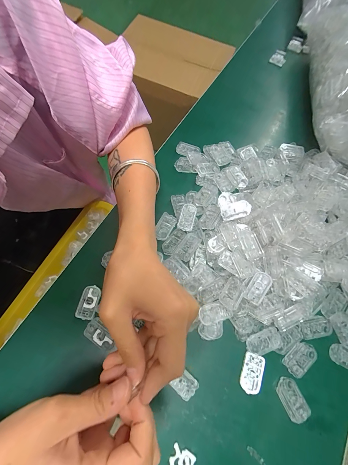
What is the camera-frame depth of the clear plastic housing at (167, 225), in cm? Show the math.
Opposite edges: (172, 215), (157, 239)
Physical span across the line of sight: about 3.8 cm
Span in the image = sqrt((172 - 157)^2 + (239 - 215)^2) = 28 px
Focal length: about 210 px
Distance = focal length * physical span / span in the image = 210 * 3.8 / 28 = 28.5 cm
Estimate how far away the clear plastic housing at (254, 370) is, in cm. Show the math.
Opposite edges: (256, 354), (247, 394)
Physical span across the line of sight: about 4.4 cm
Span in the image = sqrt((256 - 247)^2 + (394 - 354)^2) = 41 px
Distance = focal length * physical span / span in the image = 210 * 4.4 / 41 = 22.5 cm
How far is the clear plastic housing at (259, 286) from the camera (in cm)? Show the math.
Opposite edges: (266, 273), (249, 302)
Physical span across the line of sight: about 3.7 cm
Span in the image = sqrt((266 - 249)^2 + (302 - 273)^2) = 34 px
Distance = focal length * physical span / span in the image = 210 * 3.7 / 34 = 22.9 cm
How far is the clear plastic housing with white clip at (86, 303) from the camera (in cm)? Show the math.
Opposite edges: (95, 285), (82, 320)
Physical span across the line of sight: about 4.2 cm
Span in the image = sqrt((95 - 82)^2 + (320 - 285)^2) = 37 px
Distance = focal length * physical span / span in the image = 210 * 4.2 / 37 = 23.8 cm
